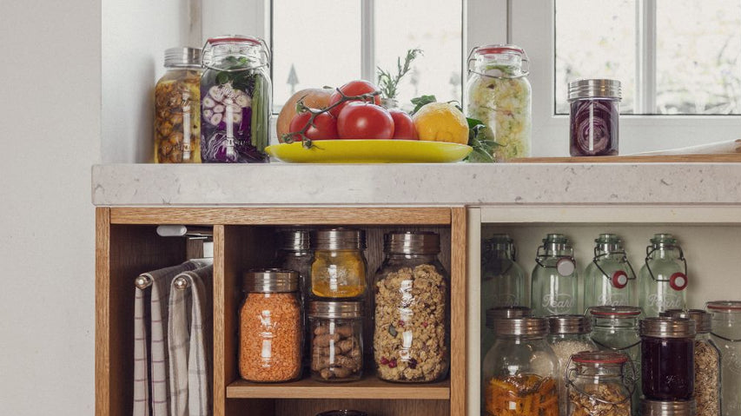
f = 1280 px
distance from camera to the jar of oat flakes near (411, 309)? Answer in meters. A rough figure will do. 1.5
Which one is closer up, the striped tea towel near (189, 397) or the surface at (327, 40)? striped tea towel near (189, 397)
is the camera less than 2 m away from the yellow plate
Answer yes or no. yes
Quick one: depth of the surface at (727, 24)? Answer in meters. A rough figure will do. 1.9
